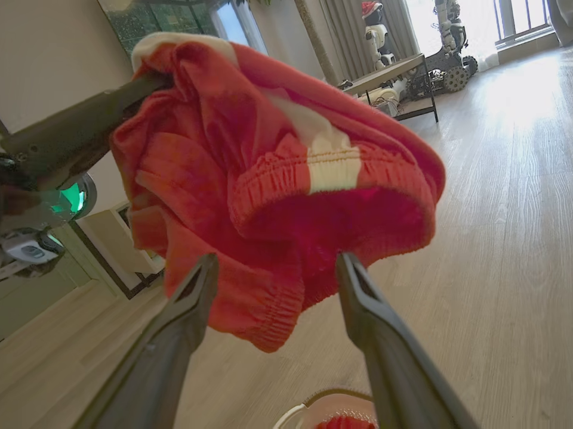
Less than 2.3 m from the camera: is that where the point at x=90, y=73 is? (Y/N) Y
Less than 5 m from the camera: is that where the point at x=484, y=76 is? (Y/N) Y
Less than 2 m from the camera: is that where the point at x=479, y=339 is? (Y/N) Y
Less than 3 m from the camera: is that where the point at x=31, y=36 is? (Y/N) Y
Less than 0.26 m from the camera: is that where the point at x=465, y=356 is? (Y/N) N
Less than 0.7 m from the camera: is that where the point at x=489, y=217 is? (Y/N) N
